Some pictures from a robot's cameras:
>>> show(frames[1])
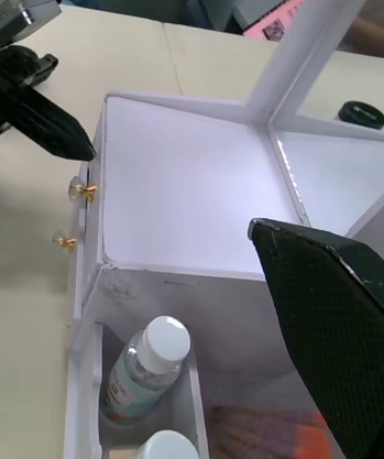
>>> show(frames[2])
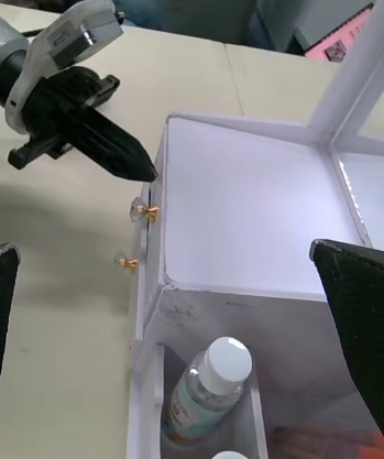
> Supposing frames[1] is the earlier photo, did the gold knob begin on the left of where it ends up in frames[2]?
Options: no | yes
yes
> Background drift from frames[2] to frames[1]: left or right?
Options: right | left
left
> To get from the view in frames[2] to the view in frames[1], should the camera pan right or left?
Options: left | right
right
